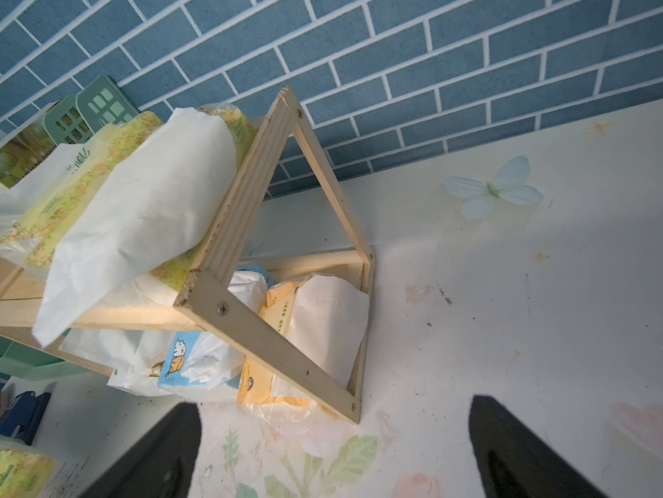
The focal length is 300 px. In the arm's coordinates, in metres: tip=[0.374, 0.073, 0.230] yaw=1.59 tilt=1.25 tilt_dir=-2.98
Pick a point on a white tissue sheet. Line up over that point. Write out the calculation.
White tissue sheet: at (147, 217)
Where the gripper would land: (437, 493)
Offset right in the image ≈ -0.073 m
Offset up in the image ≈ 0.071 m
Image right, in the arm's axes = (cos(yaw), sin(yaw)) = (cos(1.59), sin(1.59)) = (-0.019, 1.000)
Image up, in the arm's axes = (-sin(yaw), cos(yaw)) = (-1.000, -0.019)
Move = offset right × image right + offset up × image up = -0.073 × (-0.019, 1.000) + 0.071 × (-1.000, -0.019) = (-0.070, -0.074) m
Goal = tip + move = (0.374, 0.073) + (-0.070, -0.074) = (0.304, -0.001) m
Distance to move = √((-0.070)² + (-0.074)²) = 0.102 m
Lined up already (within 0.02 m)? 0.102 ≥ 0.02, so no
